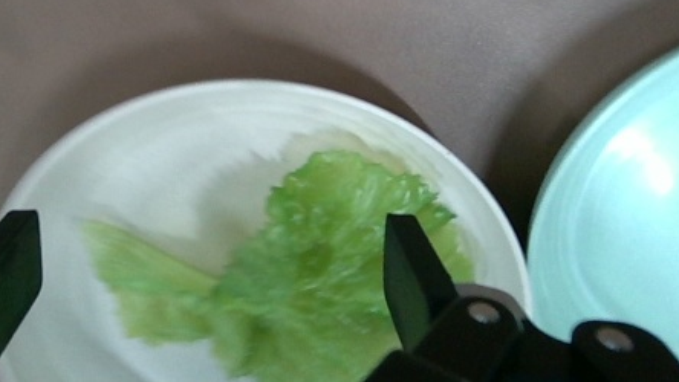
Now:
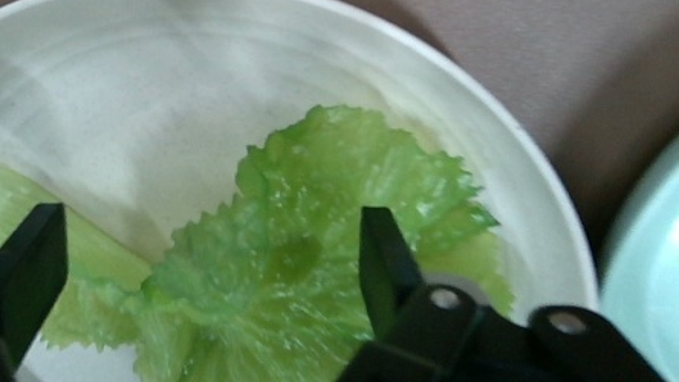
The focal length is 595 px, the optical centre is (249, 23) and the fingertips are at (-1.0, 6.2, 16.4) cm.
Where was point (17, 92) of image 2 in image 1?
[106, 170]
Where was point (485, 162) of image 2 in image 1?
[438, 174]
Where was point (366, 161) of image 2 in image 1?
[352, 186]
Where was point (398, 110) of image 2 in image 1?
[372, 146]
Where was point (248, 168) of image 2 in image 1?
[273, 202]
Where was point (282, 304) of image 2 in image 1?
[310, 294]
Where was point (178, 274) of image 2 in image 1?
[234, 281]
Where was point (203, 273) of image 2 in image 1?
[252, 278]
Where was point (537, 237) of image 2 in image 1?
[481, 222]
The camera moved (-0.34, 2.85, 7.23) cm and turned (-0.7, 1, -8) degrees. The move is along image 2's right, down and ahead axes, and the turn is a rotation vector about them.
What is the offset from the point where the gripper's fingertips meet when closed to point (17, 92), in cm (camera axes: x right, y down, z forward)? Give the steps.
Match in image 1: (106, 170)
Lens distortion: small
Corrected for the turn = (106, 170) rotated by (0.7, -1, 8) degrees = (77, 141)
Parallax in x = 77 - 17 = 60 px
Pixels from centre = 77 - 249 = -172 px
Depth = (focal length * move right - pixels from centre * move ahead) / parallax = (595 * (-0.34) - (-172) * 7.23) / 60 = (-202.3 - (-1243.56)) / 60 = 1041.26 / 60 = 17.4 cm
Right of the camera = (x - centre x) * depth / focal length = (17 - 249) * 17.4 / 595 = -6.8 cm
Down from the camera = (y - centre y) * depth / focal length = (92 - 23) * 17.4 / 595 = 2.0 cm
From the fingertips = (right, down, depth) - fingertips = (-6.8, 2.0, 17.4) - (-1.0, 6.2, 16.4) = (-5.8, -4.2, 1.0) cm
Would the fingertips close on that exact spot? no
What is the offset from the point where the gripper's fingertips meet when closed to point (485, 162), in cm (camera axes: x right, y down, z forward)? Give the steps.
Match in image 1: (438, 174)
Lens distortion: small
Corrected for the turn = (438, 174) rotated by (0.7, -1, 8) degrees = (404, 189)
Parallax in x = 404 - 485 = -81 px
Pixels from centre = 404 - 249 = 155 px
Depth = (focal length * move right - pixels from centre * move ahead) / parallax = (595 * (-0.34) - 155 * 7.23) / (-81) = (-202.3 - 1120.65) / (-81) = -1322.95 / (-81) = 16.3 cm
Right of the camera = (x - centre x) * depth / focal length = (485 - 249) * 16.3 / 595 = 6.5 cm
Down from the camera = (y - centre y) * depth / focal length = (162 - 23) * 16.3 / 595 = 3.8 cm
From the fingertips = (right, down, depth) - fingertips = (6.5, 3.8, 16.3) - (-1.0, 6.2, 16.4) = (7.5, -2.4, -0.1) cm
Would the fingertips close on that exact spot? no
